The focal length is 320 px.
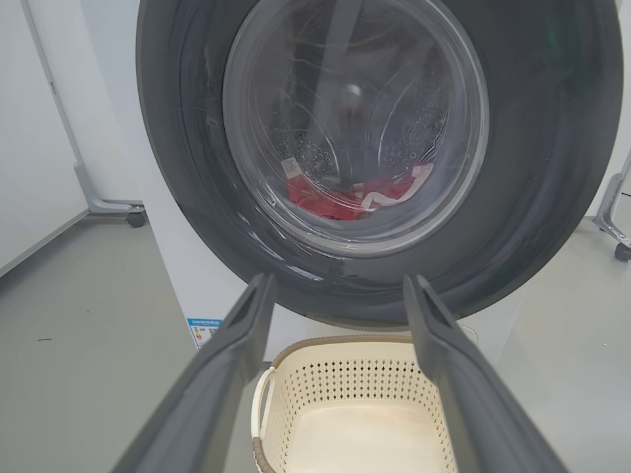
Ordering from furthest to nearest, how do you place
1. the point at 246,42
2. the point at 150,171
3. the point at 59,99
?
1. the point at 59,99
2. the point at 150,171
3. the point at 246,42

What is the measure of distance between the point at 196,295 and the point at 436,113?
44.7 centimetres

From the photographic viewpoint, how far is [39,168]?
984 millimetres

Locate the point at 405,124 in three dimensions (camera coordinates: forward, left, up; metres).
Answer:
(0.421, -0.120, 0.148)

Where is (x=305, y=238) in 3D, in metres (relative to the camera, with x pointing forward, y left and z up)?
(0.442, 0.011, -0.004)

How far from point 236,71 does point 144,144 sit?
148 mm

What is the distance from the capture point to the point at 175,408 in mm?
64

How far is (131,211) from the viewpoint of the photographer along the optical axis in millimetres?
1202

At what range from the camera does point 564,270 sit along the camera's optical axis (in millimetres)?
855

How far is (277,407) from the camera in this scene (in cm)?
44.5

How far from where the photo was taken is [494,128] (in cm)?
34.3

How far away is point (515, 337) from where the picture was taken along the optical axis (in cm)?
65.2

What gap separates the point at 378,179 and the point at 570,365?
0.554 m

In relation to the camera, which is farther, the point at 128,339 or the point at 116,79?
the point at 128,339

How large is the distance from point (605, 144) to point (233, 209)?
39.3 centimetres

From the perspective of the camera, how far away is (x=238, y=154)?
1.414ft

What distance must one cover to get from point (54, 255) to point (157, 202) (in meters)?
0.854

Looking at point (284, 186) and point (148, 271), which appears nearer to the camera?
point (284, 186)

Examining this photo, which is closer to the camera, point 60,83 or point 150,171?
point 150,171

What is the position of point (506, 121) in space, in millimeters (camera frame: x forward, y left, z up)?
(330, -206, 125)

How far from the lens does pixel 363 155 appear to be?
46.7 centimetres

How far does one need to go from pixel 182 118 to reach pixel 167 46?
0.072 m

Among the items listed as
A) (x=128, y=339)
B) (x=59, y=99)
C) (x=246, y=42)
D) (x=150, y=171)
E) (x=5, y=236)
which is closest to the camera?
(x=246, y=42)
